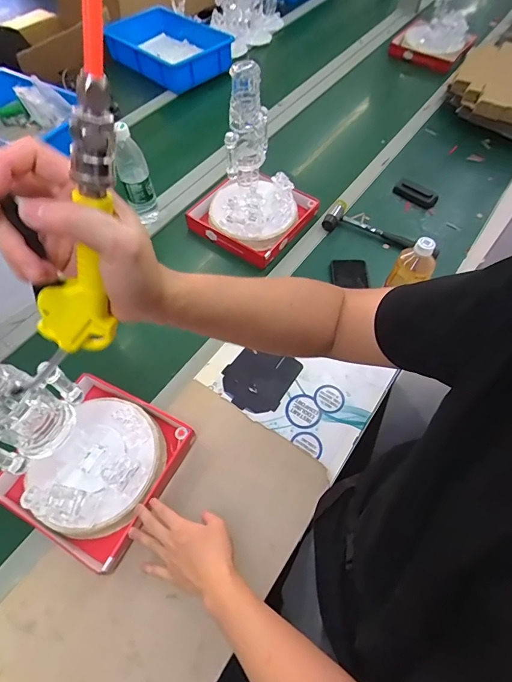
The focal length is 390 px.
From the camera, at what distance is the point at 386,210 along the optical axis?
0.987 meters

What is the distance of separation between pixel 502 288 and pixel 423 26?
4.965 feet

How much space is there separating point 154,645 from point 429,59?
1785 millimetres

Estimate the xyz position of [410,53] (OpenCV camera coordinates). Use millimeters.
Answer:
(541, -1008, 1362)

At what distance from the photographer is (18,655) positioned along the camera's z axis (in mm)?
520

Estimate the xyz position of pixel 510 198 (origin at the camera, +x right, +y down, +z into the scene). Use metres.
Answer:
(0.557, -0.312, 0.852)

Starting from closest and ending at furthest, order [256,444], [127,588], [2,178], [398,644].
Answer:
[2,178], [398,644], [127,588], [256,444]

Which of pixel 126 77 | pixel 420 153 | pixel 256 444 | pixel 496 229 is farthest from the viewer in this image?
pixel 126 77

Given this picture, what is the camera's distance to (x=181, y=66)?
1.218 meters

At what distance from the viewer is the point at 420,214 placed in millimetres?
984

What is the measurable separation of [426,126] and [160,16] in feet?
3.469

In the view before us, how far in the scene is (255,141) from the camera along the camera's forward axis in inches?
30.86

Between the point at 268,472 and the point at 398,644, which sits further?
the point at 268,472

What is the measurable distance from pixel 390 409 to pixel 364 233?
1.353 ft

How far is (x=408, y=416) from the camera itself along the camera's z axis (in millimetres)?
767

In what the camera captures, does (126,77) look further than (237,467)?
Yes

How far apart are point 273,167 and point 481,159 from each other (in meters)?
0.836

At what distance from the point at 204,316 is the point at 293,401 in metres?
0.429

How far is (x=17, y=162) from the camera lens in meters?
0.220

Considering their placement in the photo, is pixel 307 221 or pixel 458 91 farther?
pixel 458 91

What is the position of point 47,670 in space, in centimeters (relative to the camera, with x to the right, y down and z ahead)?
(-27.4, 43.4, 51.3)

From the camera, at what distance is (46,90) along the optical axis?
101.4 centimetres

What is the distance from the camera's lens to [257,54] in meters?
1.620
